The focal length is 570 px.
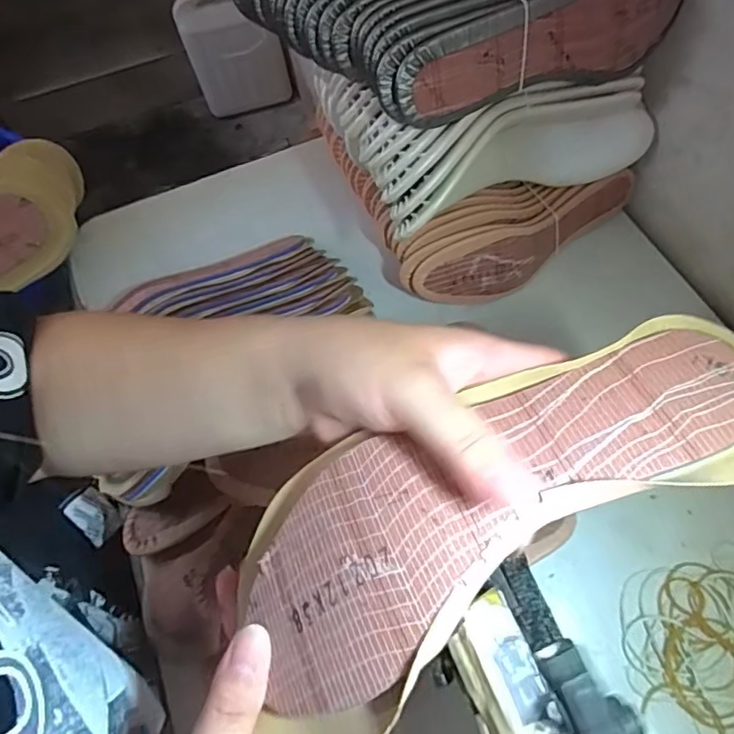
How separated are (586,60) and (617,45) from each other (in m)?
0.022

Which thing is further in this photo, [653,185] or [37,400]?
[653,185]

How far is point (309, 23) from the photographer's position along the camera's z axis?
1.147 feet

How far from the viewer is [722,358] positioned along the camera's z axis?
22.4cm

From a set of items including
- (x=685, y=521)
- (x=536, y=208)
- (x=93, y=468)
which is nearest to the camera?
(x=93, y=468)

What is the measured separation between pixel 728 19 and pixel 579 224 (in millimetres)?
196

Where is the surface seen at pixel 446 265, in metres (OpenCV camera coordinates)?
(0.068, -0.086, 0.467)

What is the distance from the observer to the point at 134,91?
1.694m

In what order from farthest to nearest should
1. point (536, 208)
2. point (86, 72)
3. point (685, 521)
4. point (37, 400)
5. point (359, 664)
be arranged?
1. point (86, 72)
2. point (536, 208)
3. point (685, 521)
4. point (37, 400)
5. point (359, 664)

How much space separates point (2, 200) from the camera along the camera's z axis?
19.00 inches

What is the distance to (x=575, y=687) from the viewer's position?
21.9 cm

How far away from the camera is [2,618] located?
0.827 feet

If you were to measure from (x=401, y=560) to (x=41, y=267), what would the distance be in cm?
47.1

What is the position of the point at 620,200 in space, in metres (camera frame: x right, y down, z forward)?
(0.242, -0.160, 0.517)

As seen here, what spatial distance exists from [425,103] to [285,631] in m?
0.294

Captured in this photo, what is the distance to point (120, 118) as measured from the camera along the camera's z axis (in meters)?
1.743

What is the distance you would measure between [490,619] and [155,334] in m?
0.219

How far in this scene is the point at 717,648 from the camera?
15.14 inches

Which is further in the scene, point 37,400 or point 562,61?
point 562,61

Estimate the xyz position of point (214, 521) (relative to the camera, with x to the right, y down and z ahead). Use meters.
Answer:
(-0.107, 0.107, 0.427)

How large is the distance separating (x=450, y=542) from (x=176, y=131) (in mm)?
1875

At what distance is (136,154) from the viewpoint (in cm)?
182.0

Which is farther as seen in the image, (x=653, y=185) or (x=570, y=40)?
(x=653, y=185)
